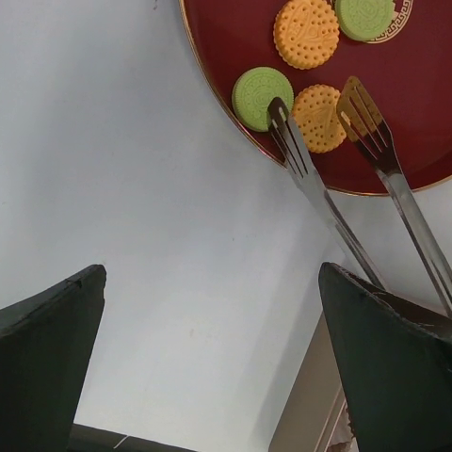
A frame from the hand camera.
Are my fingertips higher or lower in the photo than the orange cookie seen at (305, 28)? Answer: lower
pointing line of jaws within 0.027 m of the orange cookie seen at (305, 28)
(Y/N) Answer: N
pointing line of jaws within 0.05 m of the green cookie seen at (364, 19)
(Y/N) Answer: N
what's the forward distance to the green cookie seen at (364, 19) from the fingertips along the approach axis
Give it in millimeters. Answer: 207 mm
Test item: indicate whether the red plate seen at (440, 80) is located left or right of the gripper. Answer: right
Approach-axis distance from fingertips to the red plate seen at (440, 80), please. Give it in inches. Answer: 7.8 in
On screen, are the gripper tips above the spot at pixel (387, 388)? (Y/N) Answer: Y
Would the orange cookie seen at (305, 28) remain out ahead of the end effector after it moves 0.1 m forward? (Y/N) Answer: Y
